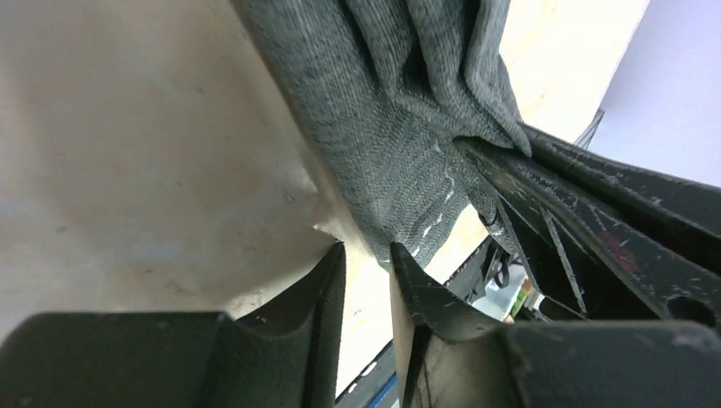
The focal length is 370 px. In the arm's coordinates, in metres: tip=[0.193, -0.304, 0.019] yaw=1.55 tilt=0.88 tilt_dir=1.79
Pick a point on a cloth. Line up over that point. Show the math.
Cloth: pixel (388, 68)
Spot straight below the gripper: (360, 247)
Error right in the image ≈ 0.000 m
Error up in the image ≈ 0.075 m
Image right, in the arm's axes = (cos(yaw), sin(yaw)) = (cos(1.55), sin(1.55)) = (0.021, 1.000)
Image up, in the arm's axes = (-sin(yaw), cos(yaw)) = (-1.000, 0.021)
Move = error right × image right + error up × image up = 0.000 × (0.021, 1.000) + 0.075 × (-1.000, 0.021) = (-0.075, 0.002) m
New position = tip + move = (0.193, -0.304) + (-0.075, 0.002) = (0.118, -0.302) m
Length of the move = √((-0.075)² + 0.002²) = 0.075 m
Lined up before the move (within 0.02 m)? 0.075 ≥ 0.02, so no
